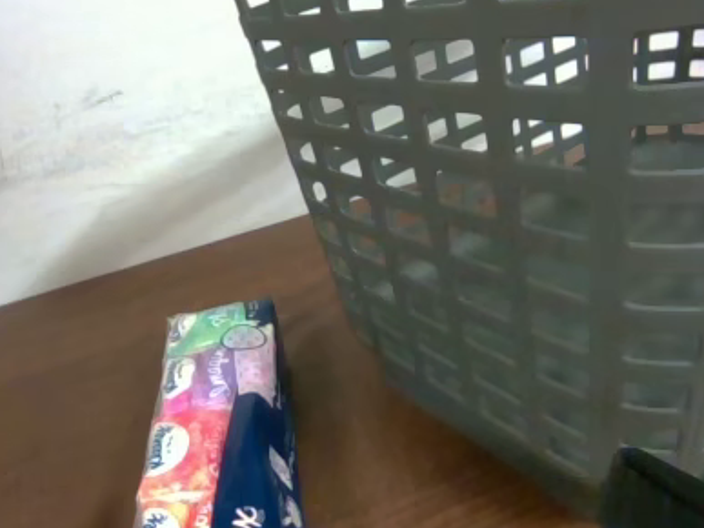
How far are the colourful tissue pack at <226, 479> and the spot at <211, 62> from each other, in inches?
approx 16.2 inches
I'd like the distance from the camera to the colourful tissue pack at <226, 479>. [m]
Looks like 0.250 meters.
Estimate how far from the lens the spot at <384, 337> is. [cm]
It's 31.9 centimeters away.
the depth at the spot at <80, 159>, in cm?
It's about 54.2 centimeters away.
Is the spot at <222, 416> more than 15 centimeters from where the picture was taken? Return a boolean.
true
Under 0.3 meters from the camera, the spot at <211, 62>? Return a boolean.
false
